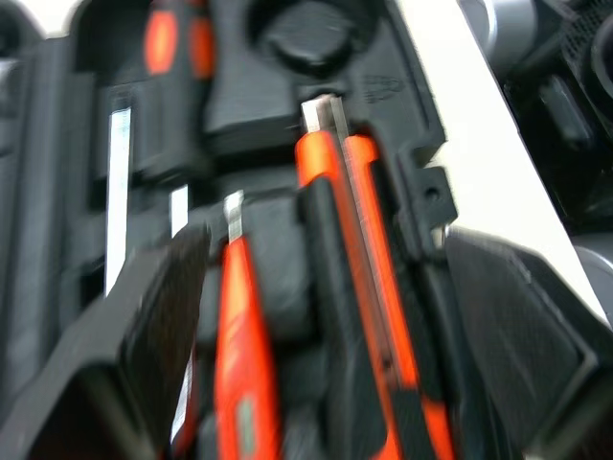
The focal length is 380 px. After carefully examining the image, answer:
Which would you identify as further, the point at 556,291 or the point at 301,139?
the point at 301,139

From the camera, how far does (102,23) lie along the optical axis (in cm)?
16.3

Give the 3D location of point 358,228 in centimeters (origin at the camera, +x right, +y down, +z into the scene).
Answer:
(1.7, 0.0, 12.7)

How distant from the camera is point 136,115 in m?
0.154

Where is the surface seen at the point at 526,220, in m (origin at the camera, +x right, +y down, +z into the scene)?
(0.094, -0.004, 0.161)

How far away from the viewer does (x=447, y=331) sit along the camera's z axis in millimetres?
119

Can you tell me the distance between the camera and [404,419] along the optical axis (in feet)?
0.343

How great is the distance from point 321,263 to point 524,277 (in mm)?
67

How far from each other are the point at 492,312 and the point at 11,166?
0.169m

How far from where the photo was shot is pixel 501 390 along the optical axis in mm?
75

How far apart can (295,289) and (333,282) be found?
1.5 centimetres

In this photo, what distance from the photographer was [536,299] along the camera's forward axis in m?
0.064

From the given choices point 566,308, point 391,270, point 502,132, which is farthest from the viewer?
point 502,132

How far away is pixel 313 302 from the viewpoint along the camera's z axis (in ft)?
0.414

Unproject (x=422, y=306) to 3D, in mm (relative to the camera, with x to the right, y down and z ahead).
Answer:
(38, 26, 125)

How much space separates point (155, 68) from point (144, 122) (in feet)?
0.076

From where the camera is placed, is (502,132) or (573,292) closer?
(573,292)

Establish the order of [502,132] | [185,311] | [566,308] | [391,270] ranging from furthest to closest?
[502,132]
[391,270]
[185,311]
[566,308]

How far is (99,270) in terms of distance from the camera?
0.134 m

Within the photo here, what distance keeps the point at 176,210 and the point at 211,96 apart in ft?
0.160

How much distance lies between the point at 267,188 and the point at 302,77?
0.049 metres

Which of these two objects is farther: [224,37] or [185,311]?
[224,37]

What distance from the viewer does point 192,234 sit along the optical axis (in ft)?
0.309
